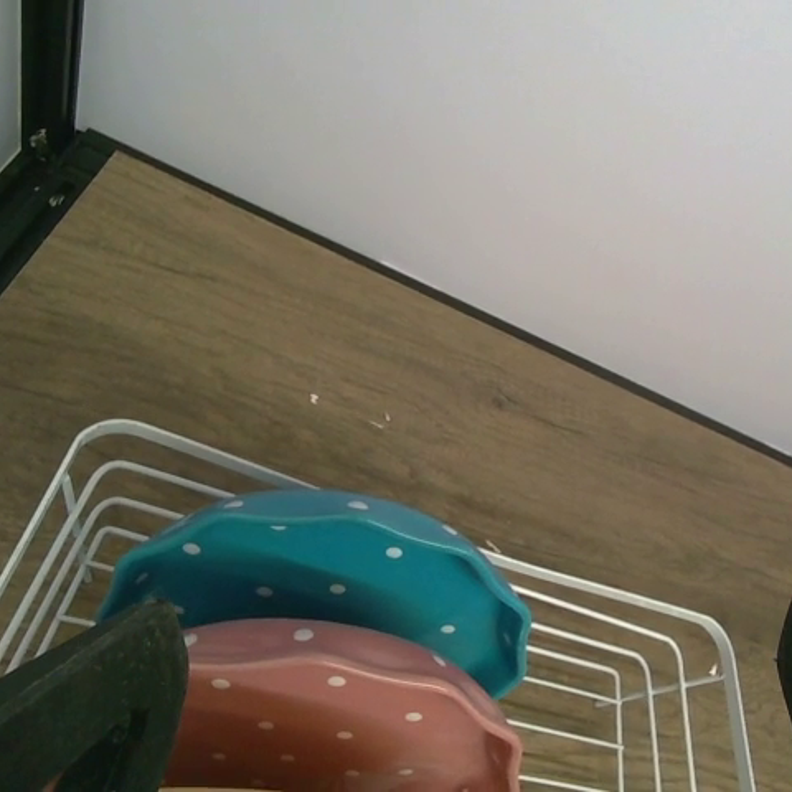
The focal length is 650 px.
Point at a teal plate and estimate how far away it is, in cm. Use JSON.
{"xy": [282, 553], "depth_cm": 27.8}
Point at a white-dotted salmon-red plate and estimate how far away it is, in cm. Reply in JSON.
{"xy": [301, 705], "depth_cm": 25.5}
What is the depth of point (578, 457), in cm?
61.8
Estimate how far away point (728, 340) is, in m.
0.70
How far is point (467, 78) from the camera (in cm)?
49.7
